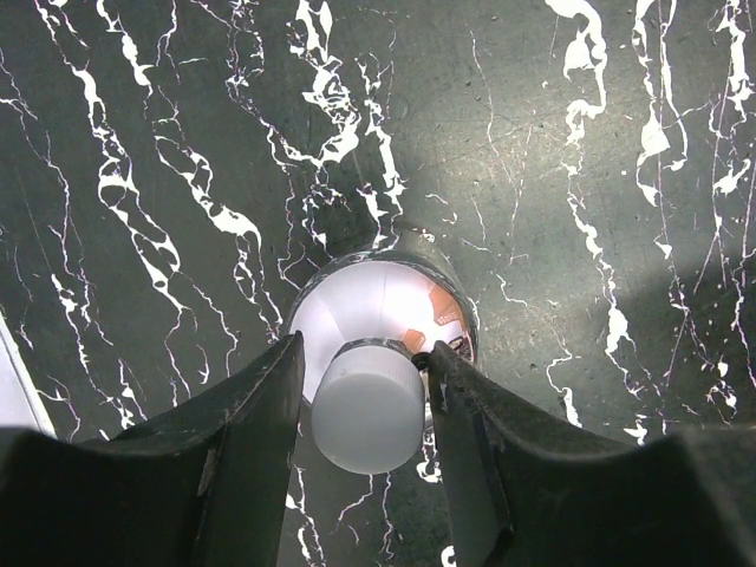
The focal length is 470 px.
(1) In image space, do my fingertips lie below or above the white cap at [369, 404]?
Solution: above
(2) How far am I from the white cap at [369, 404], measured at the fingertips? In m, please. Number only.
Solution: 0.03
